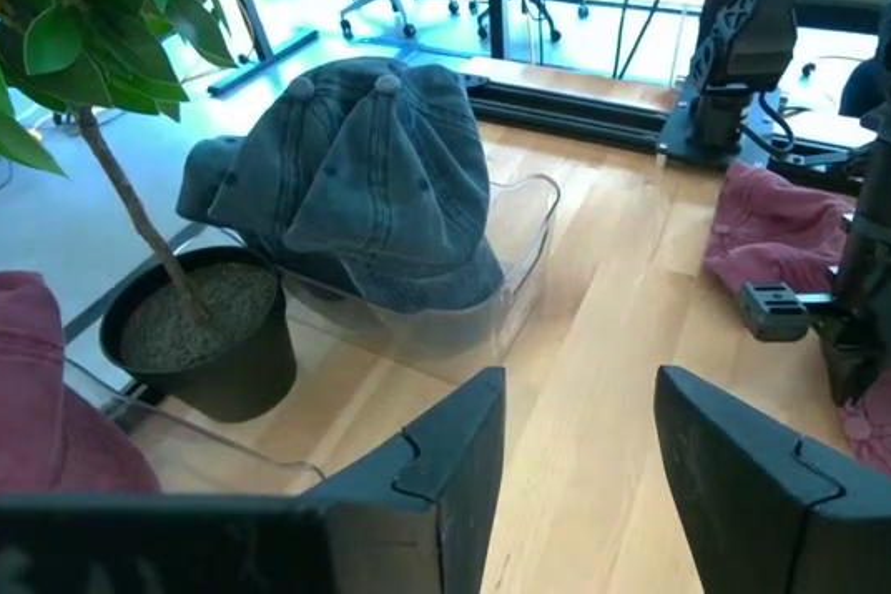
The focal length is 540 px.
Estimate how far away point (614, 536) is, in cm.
36.7
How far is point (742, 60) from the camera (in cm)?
54.2
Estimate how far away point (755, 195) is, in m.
0.547
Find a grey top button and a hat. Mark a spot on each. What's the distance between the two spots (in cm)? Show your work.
Grey top button: pixel (386, 85), depth ≈ 35.9 cm
Hat: pixel (349, 185), depth ≈ 34.4 cm
Difference across the image ≈ 7.3 cm
Depth difference = 35.9 - 34.4 = 1.5 cm
Total distance = sqrt(difference across the image^2 + depth difference^2) = sqrt(7.3^2 + 1.5^2) = 7.5 cm
